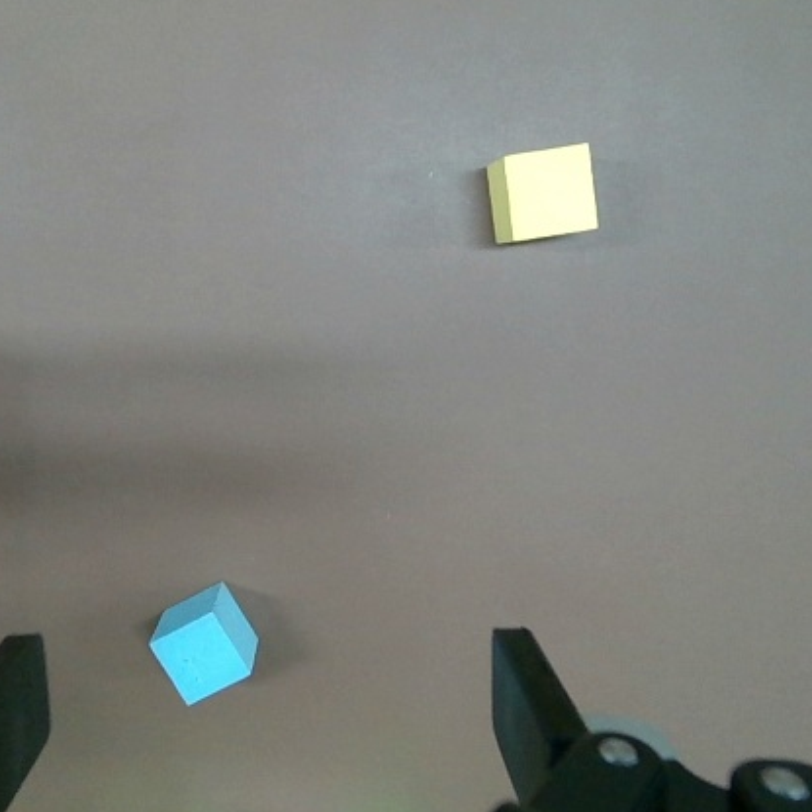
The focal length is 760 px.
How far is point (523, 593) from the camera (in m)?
0.630
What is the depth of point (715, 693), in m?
0.636
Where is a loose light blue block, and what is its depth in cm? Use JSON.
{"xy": [206, 642], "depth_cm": 58.7}
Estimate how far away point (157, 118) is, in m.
0.582
